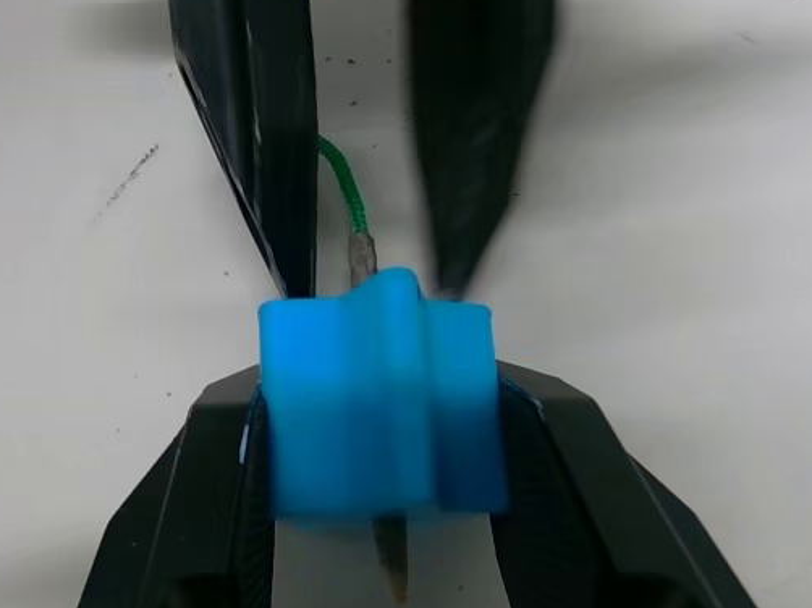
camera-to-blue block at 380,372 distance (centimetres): 7.5
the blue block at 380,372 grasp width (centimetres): 3.0
